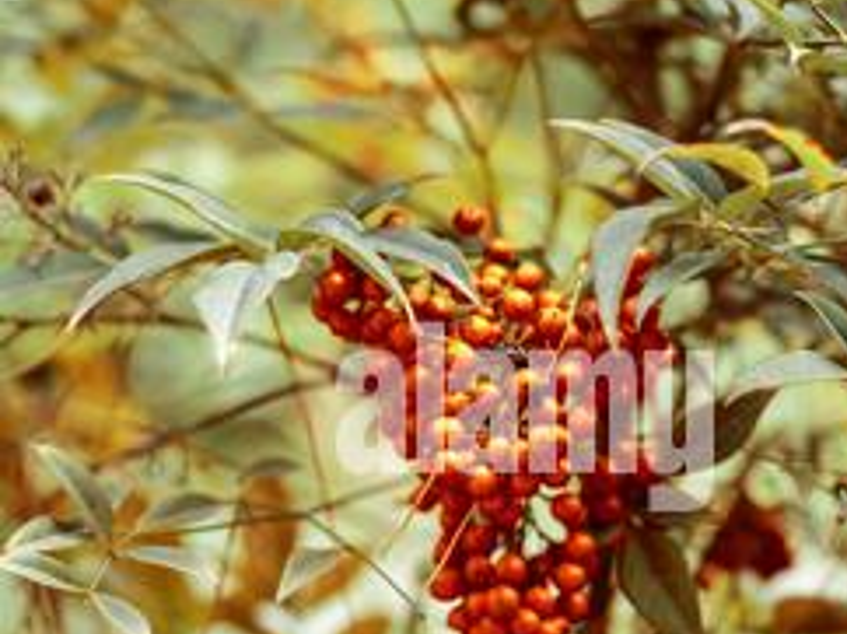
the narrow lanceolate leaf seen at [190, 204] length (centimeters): 5.3
